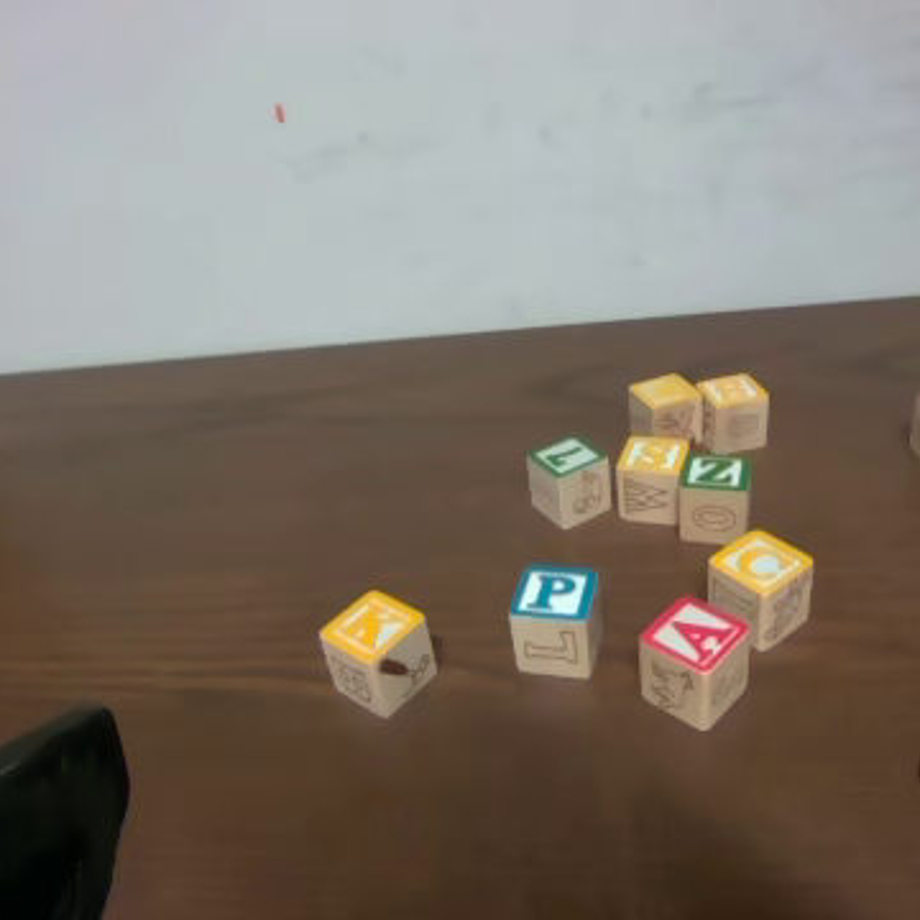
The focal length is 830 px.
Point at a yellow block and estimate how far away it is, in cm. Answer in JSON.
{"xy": [376, 650], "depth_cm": 30.3}
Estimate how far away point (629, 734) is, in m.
0.30
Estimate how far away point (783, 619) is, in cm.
32.1
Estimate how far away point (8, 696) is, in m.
0.35
